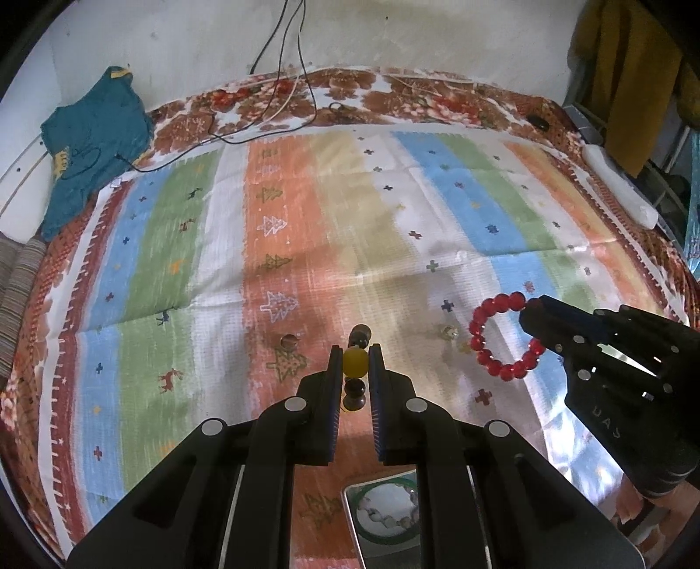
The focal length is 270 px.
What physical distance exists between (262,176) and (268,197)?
6.1 cm

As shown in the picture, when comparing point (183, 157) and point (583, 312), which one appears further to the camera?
point (183, 157)

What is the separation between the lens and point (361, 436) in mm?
224

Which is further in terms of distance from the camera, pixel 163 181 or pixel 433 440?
pixel 163 181

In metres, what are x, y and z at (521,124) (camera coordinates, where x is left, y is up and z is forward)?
(-0.573, 0.564, 0.665)

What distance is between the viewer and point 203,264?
0.313m

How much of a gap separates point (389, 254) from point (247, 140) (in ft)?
1.373

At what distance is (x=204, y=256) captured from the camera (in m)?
0.321

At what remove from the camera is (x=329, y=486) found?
0.192 meters

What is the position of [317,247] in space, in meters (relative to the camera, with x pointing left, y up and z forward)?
(0.048, 0.052, 0.339)

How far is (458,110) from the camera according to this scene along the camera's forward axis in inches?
25.39

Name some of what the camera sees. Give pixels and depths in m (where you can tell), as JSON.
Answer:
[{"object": "teal garment", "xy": [94, 140]}, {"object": "metal-rimmed tray", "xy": [350, 517], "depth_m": 0.133}, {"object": "striped cloth", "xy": [306, 228], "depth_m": 0.359}]

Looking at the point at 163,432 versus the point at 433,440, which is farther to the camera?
the point at 163,432

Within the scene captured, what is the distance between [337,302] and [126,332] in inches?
11.02

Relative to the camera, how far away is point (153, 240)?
1.090 ft

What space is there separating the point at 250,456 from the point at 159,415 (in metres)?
0.255

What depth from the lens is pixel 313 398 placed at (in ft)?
0.271

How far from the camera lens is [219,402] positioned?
22.4cm
